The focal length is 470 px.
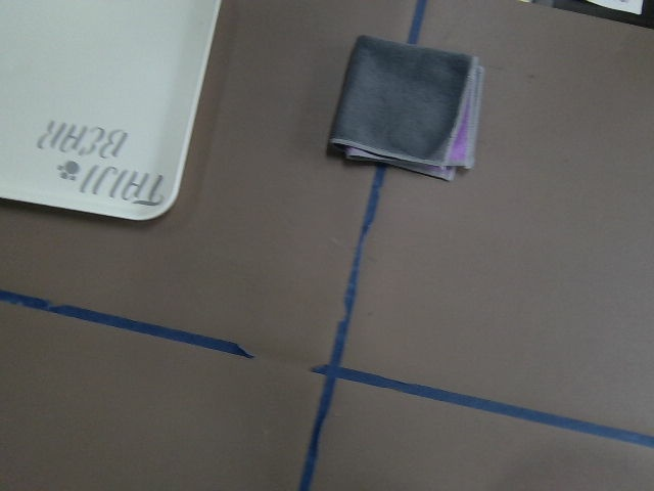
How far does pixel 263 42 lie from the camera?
472 mm

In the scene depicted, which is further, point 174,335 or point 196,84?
point 196,84

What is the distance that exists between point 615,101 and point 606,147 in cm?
5.0

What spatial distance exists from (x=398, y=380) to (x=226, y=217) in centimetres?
22.0

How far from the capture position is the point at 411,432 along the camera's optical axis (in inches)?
16.71

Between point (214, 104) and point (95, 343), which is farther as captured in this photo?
point (214, 104)

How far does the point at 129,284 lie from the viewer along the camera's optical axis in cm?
43.8

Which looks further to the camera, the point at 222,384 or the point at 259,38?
the point at 259,38

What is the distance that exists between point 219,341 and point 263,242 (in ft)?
0.323

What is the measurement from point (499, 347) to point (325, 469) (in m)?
0.192

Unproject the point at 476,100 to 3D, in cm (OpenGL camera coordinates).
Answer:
(14.4, 13.9, -45.8)

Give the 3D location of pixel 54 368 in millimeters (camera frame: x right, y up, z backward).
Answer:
(-247, -113, -426)

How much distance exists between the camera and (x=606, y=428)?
42.7 cm

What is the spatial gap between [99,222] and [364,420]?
0.307 m

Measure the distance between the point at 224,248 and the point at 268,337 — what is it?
9.3cm

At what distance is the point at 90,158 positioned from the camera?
0.453m

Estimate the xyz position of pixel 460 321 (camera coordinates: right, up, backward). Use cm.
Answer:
(12.2, -7.2, -43.8)

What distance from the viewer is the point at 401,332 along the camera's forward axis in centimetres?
43.6

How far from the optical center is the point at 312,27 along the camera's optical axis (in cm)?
47.5

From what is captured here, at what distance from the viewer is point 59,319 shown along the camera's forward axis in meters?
0.432

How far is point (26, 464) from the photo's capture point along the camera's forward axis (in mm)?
415
